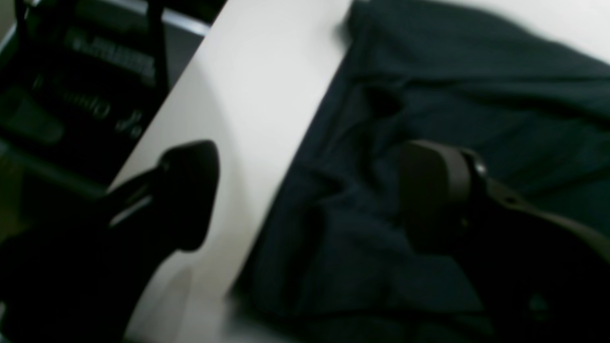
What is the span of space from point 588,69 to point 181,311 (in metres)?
0.401

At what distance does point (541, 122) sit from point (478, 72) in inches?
2.67

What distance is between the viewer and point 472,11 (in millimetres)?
261

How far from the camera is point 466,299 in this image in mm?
177

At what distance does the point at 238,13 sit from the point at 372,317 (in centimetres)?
27.8

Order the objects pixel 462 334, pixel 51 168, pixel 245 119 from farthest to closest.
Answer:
pixel 51 168 → pixel 245 119 → pixel 462 334

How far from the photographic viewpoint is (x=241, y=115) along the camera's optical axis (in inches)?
8.72

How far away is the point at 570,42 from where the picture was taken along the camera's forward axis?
249 millimetres

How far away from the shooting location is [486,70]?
0.780 ft

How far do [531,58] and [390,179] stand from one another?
0.617 ft

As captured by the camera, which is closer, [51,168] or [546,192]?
[546,192]

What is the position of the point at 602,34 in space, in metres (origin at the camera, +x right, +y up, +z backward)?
(0.298, 0.137, -0.253)

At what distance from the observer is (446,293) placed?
17.9cm

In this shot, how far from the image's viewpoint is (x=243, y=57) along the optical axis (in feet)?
0.781

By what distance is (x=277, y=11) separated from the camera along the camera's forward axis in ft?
0.834

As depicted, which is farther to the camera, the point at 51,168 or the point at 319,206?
the point at 51,168

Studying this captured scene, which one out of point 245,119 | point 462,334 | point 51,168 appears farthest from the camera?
point 51,168

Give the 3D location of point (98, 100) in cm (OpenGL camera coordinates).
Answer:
(-53.6, 18.6, -69.9)

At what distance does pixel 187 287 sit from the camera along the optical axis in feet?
0.593

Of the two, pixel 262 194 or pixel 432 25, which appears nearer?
pixel 262 194

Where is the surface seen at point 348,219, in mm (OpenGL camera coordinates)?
(32, -36, -196)

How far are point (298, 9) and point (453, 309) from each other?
0.283 metres

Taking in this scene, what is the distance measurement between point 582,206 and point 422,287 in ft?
0.475
